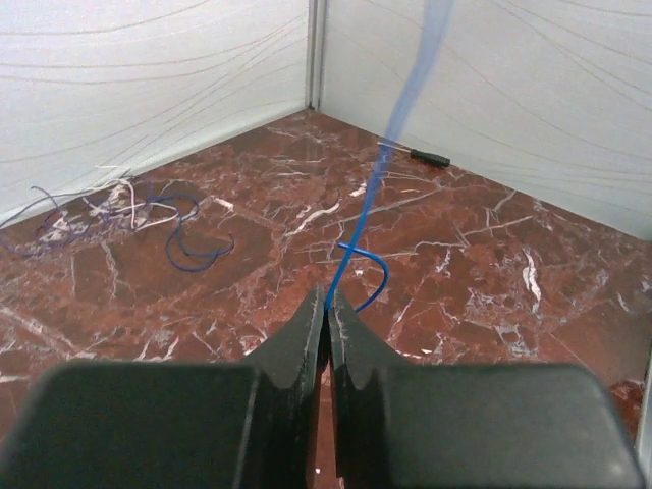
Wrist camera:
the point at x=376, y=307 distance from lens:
45.3cm
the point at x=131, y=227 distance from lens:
52.5cm
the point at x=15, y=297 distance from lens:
42.2cm
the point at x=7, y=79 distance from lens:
46.3cm
